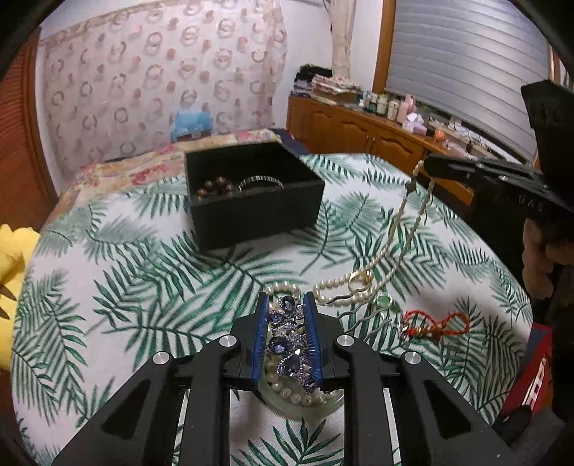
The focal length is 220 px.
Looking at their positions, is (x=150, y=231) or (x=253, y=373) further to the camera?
(x=150, y=231)

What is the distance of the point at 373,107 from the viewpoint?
1459 millimetres

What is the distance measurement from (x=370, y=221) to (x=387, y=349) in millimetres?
163

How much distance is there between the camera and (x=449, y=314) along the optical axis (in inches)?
6.76

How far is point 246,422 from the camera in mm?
104

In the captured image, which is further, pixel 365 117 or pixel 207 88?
pixel 207 88

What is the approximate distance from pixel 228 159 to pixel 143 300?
199 mm

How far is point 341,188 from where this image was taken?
12.45 inches

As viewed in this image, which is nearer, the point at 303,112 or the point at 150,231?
the point at 150,231

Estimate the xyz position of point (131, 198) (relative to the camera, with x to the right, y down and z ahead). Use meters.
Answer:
(-0.224, -0.066, 0.256)

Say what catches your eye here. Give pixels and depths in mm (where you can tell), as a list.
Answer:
- black open box [251, 201]: 184 mm
- metal hair fork [364, 319]: 167 mm
- pearl necklace [387, 247]
- silver bangle [261, 183]
- red cord bracelet [434, 324]
- blue-stone hair clip [291, 341]: 109 mm

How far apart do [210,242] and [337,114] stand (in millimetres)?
1695

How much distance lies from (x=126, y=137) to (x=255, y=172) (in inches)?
75.91

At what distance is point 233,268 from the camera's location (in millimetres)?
193

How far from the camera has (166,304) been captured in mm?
157

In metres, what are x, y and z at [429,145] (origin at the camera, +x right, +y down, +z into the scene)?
(0.786, -0.542, 0.943)

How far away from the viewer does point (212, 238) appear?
19.4 cm

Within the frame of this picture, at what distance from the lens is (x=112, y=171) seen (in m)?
0.906
